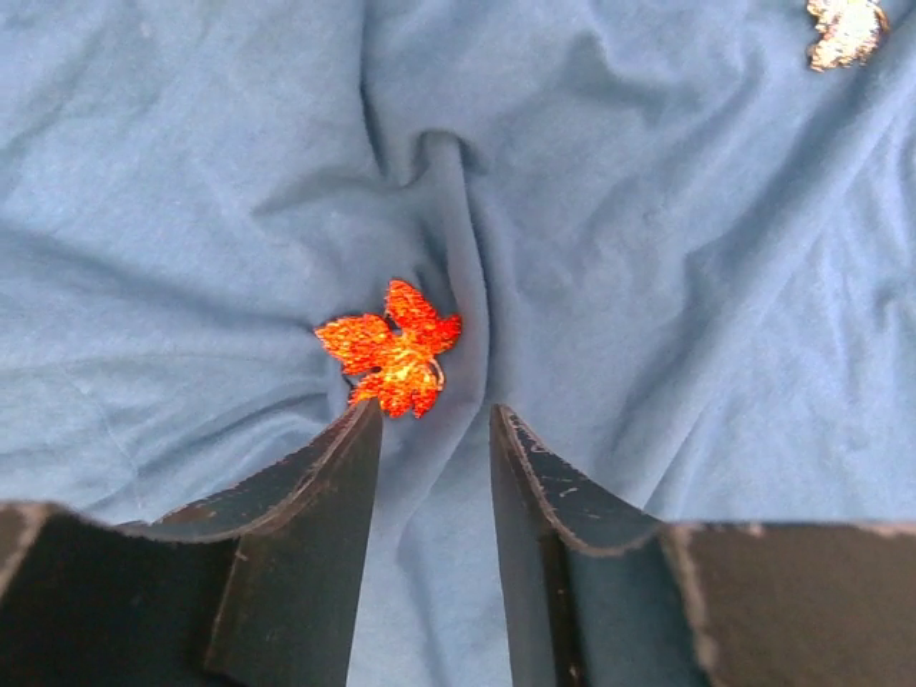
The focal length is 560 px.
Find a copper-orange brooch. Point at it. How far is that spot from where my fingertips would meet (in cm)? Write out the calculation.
Where the fingertips would meet: pixel (433, 413), depth: about 14.9 cm
Copper-orange brooch: pixel (405, 378), depth: about 18.4 cm
Forward = object depth - fingertip depth = 18.4 - 14.9 = 3.5 cm
Right of the fingertips: about -1.1 cm
Down from the fingertips: about -0.7 cm
Total distance = sqrt(forward^2 + right^2 + down^2) = sqrt(3.5^2 + (-1.1)^2 + (-0.7)^2) = 3.7 cm
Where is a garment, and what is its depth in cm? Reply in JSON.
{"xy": [660, 215], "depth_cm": 18.8}
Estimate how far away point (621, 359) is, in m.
0.198
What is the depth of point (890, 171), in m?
0.203
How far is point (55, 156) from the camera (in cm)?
16.0
